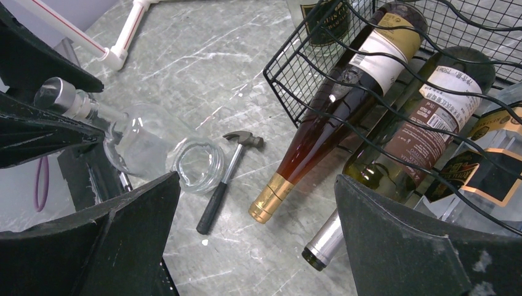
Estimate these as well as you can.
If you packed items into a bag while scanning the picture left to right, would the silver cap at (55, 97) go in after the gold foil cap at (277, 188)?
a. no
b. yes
a. no
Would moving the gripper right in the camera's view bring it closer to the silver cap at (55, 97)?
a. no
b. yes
a. no
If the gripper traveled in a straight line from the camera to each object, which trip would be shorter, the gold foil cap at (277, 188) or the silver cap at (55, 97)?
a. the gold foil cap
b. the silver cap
b. the silver cap
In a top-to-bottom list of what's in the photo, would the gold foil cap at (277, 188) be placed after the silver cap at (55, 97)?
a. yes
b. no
a. yes
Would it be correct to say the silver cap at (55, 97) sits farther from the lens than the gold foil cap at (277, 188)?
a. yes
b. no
b. no
